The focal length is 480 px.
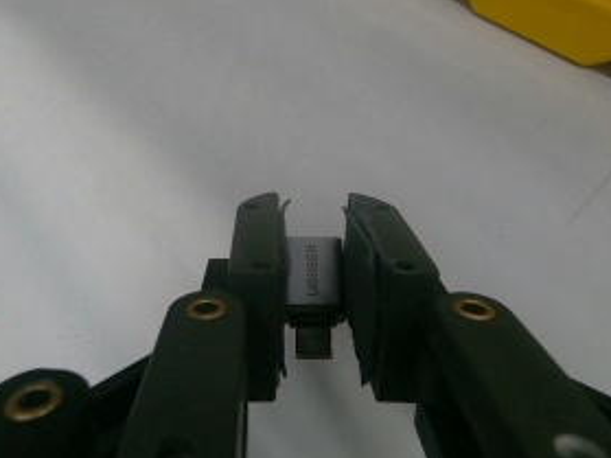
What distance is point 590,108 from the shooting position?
176 millimetres

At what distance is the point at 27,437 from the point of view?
0.166 feet

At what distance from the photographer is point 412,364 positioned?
7.9cm

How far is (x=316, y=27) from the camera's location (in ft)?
0.650

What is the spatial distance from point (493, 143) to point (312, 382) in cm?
10.2

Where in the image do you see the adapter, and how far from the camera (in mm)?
[316, 272], 92 mm

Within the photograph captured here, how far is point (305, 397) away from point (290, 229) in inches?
1.87

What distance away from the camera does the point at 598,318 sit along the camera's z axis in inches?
5.19

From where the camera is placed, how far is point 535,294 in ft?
0.442

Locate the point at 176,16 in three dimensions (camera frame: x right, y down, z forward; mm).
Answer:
(-56, -91, 200)

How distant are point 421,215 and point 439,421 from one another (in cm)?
8.7

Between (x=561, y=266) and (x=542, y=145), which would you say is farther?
(x=542, y=145)

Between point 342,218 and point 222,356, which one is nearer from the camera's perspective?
point 222,356

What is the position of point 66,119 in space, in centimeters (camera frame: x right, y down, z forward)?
(-8.6, -3.9, 16.5)

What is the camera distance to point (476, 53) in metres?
0.191

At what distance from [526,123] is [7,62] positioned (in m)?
0.198

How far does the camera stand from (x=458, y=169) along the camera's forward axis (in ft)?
0.521

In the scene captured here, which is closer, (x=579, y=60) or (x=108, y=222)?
(x=108, y=222)
